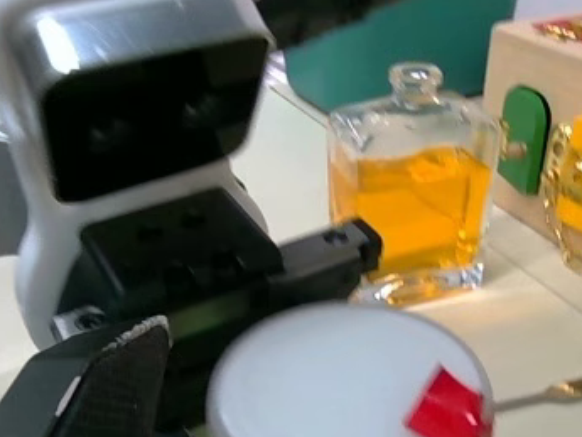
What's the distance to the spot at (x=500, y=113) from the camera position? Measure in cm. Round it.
49

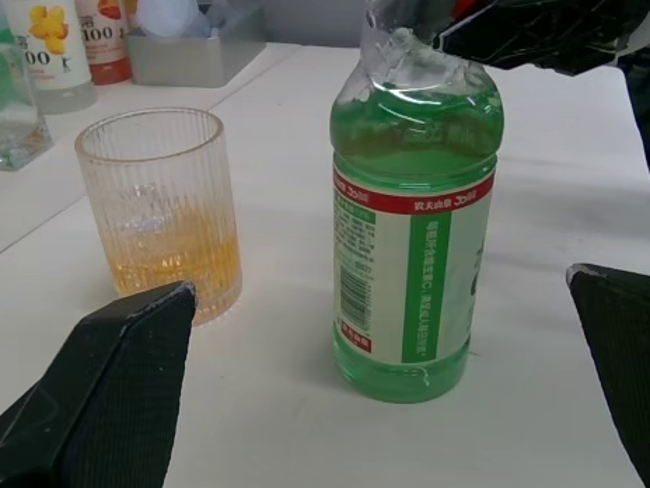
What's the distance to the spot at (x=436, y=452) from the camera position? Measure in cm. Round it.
22

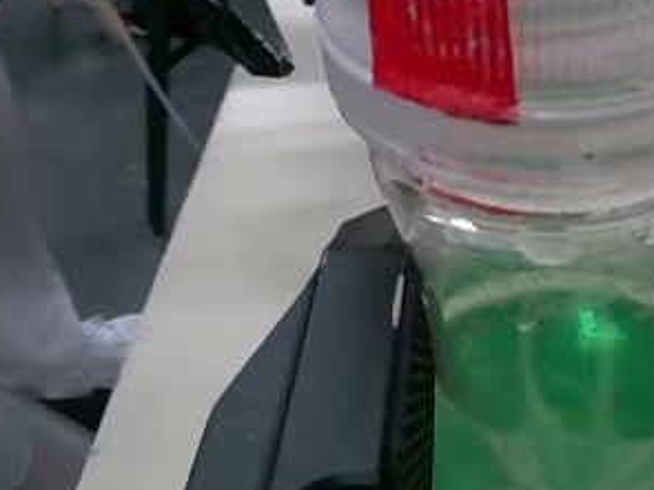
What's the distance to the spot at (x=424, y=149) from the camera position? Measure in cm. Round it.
6

